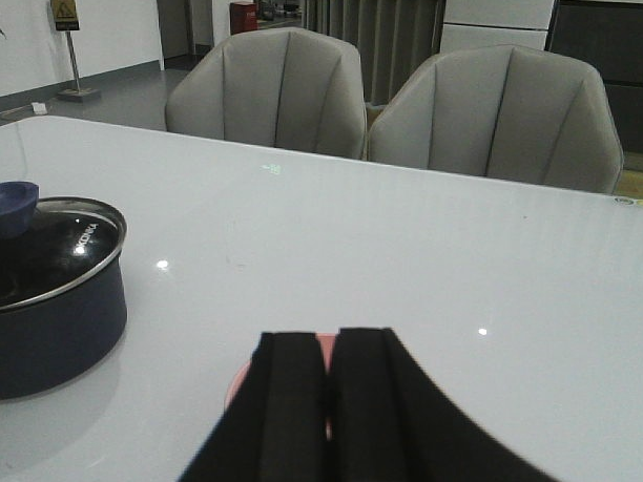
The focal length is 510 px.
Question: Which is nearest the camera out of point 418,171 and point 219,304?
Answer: point 219,304

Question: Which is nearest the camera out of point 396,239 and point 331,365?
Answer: point 331,365

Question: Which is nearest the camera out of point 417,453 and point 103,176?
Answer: point 417,453

